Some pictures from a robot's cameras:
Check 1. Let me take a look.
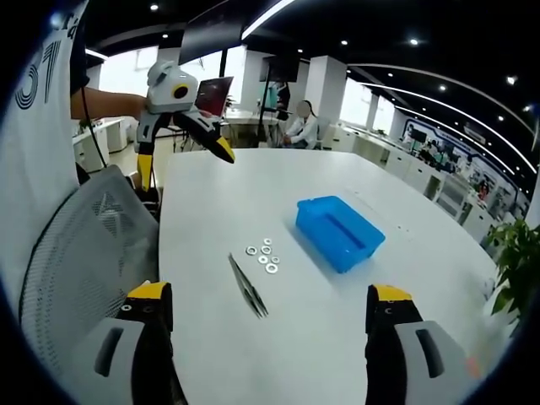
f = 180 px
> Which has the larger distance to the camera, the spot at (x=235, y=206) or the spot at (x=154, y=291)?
The spot at (x=235, y=206)
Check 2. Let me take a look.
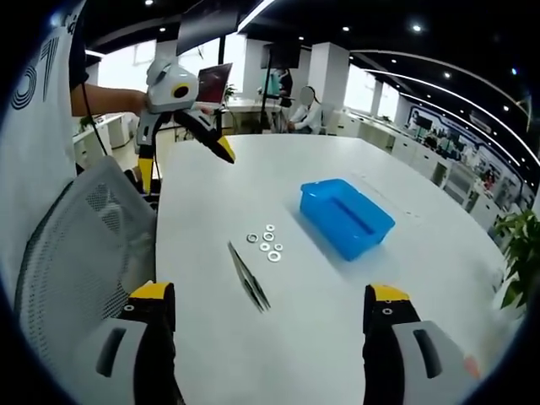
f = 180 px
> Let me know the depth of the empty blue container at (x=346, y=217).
Approx. 14.0 inches
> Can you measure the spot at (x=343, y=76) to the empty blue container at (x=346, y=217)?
Approx. 183.3 inches
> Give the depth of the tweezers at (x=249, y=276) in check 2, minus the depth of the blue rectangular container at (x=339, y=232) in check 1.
-5.8 inches
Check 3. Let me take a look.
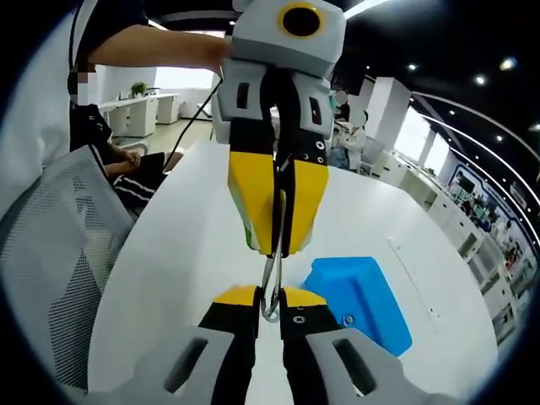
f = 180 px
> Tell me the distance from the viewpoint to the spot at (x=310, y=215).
Approx. 3.4 inches
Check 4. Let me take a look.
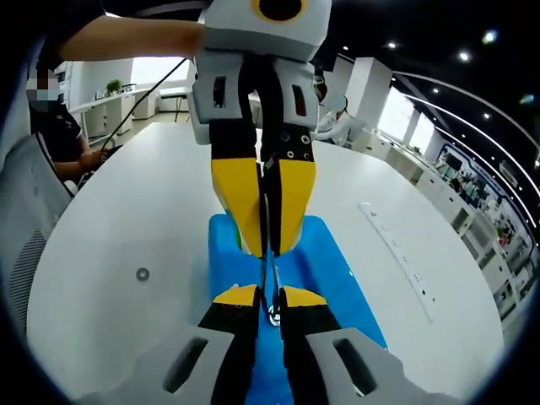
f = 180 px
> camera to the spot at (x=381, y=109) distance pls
Approx. 126.6 inches
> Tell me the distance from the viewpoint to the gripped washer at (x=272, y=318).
Approx. 5.4 inches
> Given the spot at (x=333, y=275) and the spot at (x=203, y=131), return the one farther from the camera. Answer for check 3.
The spot at (x=203, y=131)
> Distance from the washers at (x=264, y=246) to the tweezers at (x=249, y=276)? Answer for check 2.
Approx. 2.4 inches
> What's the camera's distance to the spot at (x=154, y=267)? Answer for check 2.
Approx. 9.2 inches
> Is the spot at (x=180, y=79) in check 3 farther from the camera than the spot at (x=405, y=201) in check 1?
Yes
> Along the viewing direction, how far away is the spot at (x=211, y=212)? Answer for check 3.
Approx. 12.7 inches
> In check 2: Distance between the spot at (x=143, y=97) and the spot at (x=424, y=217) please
Approx. 28.9 inches
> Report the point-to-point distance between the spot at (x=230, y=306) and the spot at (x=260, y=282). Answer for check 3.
Approx. 6.6 inches
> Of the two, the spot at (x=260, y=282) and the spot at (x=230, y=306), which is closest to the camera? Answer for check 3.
The spot at (x=230, y=306)
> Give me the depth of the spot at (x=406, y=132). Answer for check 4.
Approx. 157.5 inches
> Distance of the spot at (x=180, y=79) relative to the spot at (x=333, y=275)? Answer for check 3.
Approx. 191.5 inches
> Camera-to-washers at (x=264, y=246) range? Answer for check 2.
Approx. 11.0 inches
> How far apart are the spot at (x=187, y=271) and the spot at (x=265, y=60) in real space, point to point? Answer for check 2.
Approx. 89.3 inches
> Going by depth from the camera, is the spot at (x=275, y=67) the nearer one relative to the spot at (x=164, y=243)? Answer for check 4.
Yes
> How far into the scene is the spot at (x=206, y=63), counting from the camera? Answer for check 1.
Approx. 109.9 inches
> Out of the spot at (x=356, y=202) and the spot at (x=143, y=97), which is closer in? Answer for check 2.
The spot at (x=143, y=97)
